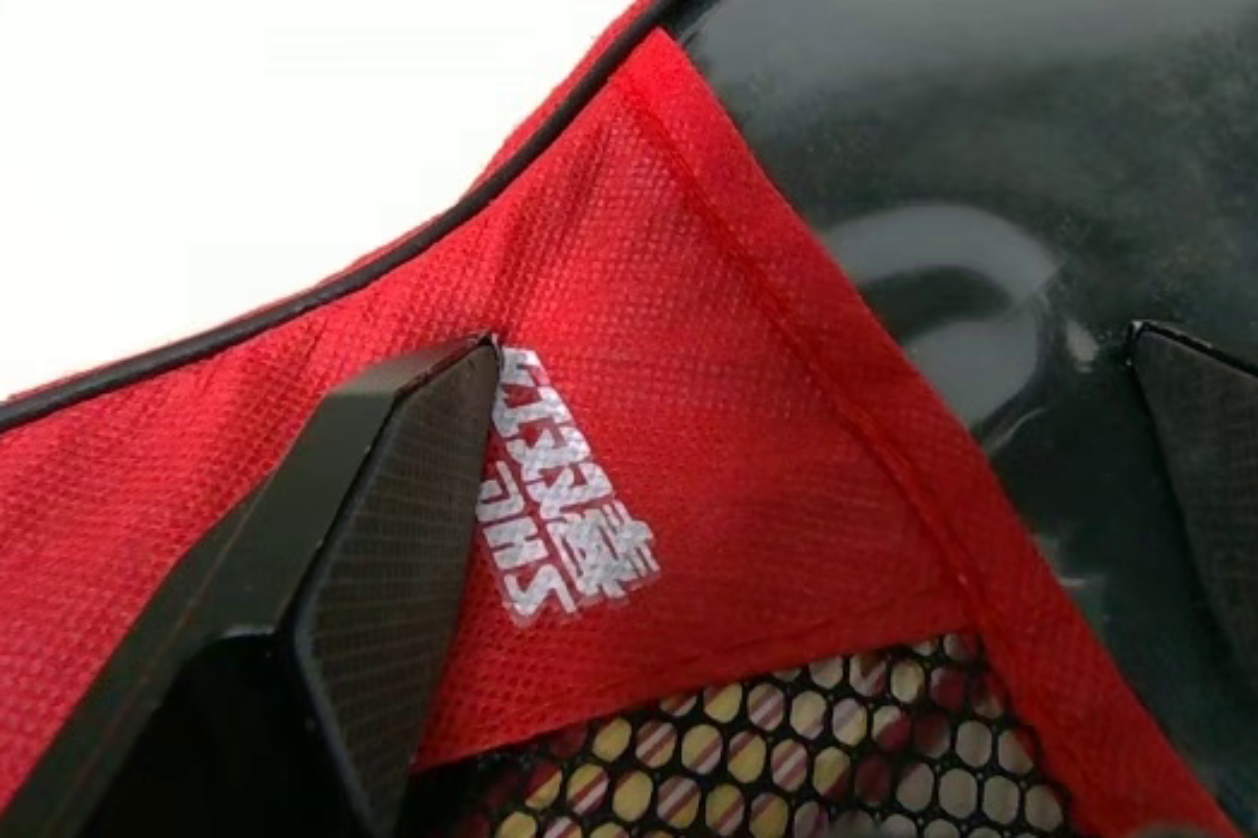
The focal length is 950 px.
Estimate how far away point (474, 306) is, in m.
0.107
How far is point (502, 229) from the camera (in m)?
0.111
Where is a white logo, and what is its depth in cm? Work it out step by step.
Pixel: (565, 541)
Edge pixels: (504, 357), (591, 604)
Size in the image = sqrt((591 - 504)**2 + (604 - 357)**2) = 262 px
True size ~ 2.7 cm
Distance from the camera = focal length * true size / size in the image = 950 * 2.7 / 262 = 9.8 cm
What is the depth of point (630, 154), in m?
0.114
